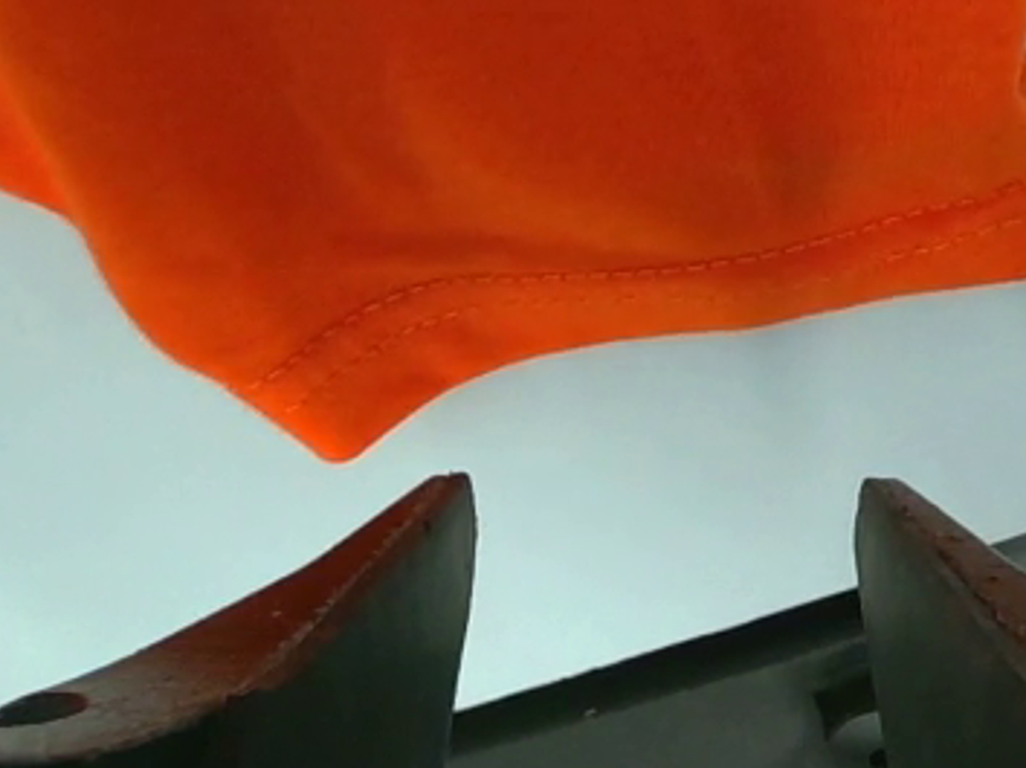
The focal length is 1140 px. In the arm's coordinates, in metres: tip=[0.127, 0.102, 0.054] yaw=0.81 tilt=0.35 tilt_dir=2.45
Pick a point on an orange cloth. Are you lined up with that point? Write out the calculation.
Orange cloth: pixel (439, 24)
Spot straight below the gripper: (674, 341)
Offset right in the picture ≈ -0.028 m
Offset up in the picture ≈ 0.056 m
Picture right, in the arm's axes = (cos(yaw), sin(yaw)) = (cos(0.81), sin(0.81)) = (0.689, 0.724)
Picture up, in the arm's axes = (-sin(yaw), cos(yaw)) = (-0.724, 0.689)
Move = offset right * picture right + offset up * picture up = -0.028 * (0.689, 0.724) + 0.056 * (-0.724, 0.689) = (-0.060, 0.018) m
Target = tip + move = (0.127, 0.102) + (-0.060, 0.018) = (0.067, 0.120) m
Distance to move = sqrt((-0.060)^2 + 0.018^2) = 0.063 m
Lined up (within 0.02 m)? 0.063 >= 0.02, so no
